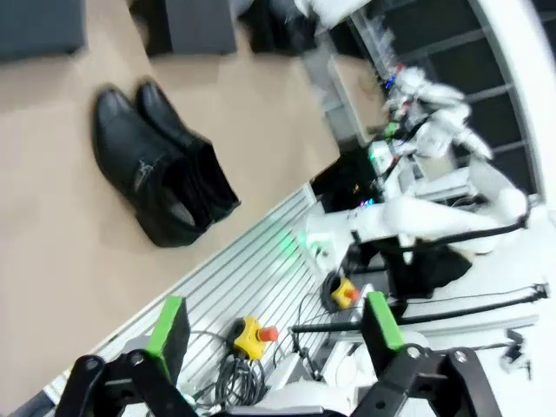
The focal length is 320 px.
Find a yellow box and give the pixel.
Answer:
[248,337]

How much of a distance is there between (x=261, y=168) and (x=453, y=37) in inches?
175.01

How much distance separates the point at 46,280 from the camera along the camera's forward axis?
1.010ft

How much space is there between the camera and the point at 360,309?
3.773 ft

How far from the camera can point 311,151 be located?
95.5 centimetres

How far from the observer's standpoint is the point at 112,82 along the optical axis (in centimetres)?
43.6

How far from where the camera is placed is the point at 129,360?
0.09 metres

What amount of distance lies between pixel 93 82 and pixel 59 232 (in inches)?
9.52

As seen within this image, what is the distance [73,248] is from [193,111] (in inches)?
13.90

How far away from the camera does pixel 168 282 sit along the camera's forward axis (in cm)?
45.8

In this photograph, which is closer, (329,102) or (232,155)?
(232,155)

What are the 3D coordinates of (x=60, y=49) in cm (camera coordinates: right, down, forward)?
(-29.3, -22.1, 31.0)

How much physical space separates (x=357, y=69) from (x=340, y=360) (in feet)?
6.81

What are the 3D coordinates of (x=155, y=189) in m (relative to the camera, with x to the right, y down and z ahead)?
(-0.158, -0.030, 0.384)

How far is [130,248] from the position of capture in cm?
42.0

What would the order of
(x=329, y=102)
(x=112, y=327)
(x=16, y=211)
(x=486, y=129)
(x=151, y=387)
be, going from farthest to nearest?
1. (x=486, y=129)
2. (x=329, y=102)
3. (x=112, y=327)
4. (x=16, y=211)
5. (x=151, y=387)

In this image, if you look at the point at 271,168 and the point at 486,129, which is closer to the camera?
the point at 271,168

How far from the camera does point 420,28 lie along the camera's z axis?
145.29 inches
